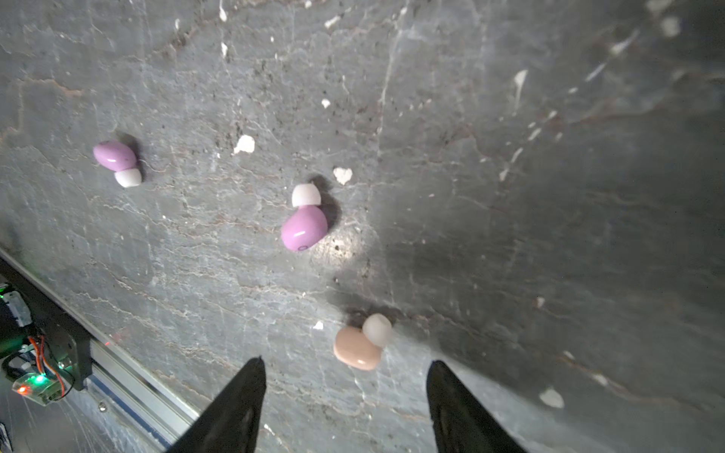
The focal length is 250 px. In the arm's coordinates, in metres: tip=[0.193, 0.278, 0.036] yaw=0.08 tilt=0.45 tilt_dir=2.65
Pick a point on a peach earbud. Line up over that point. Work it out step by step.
Peach earbud: at (355, 351)
Spot straight below the gripper: (367, 339)
Error right in the picture ≈ -0.004 m
Error up in the picture ≈ -0.005 m
Picture right, in the arm's axes = (cos(yaw), sin(yaw)) = (cos(0.08), sin(0.08)) = (0.997, 0.080)
Picture up, in the arm's axes = (-sin(yaw), cos(yaw)) = (-0.080, 0.997)
Move = error right × picture right + error up × picture up = -0.004 × (0.997, 0.080) + (-0.005) × (-0.080, 0.997) = (-0.004, -0.005) m
Target = tip + move = (0.193, 0.278) + (-0.004, -0.005) = (0.189, 0.273) m
Length of the move = √((-0.004)² + (-0.005)²) = 0.006 m
Lined up before moving (within 0.02 m)? 0.006 < 0.02, so yes
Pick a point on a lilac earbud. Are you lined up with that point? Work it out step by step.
Lilac earbud: at (304, 227)
Spot straight below the gripper: (367, 339)
Error right in the picture ≈ -0.025 m
Error up in the picture ≈ 0.047 m
Picture right, in the arm's axes = (cos(yaw), sin(yaw)) = (cos(0.08), sin(0.08)) = (0.997, 0.080)
Picture up, in the arm's axes = (-sin(yaw), cos(yaw)) = (-0.080, 0.997)
Move = error right × picture right + error up × picture up = -0.025 × (0.997, 0.080) + 0.047 × (-0.080, 0.997) = (-0.029, 0.045) m
Target = tip + move = (0.193, 0.278) + (-0.029, 0.045) = (0.164, 0.323) m
Length of the move = √((-0.029)² + 0.045²) = 0.054 m
Lined up (within 0.02 m)? 0.054 ≥ 0.02, so no
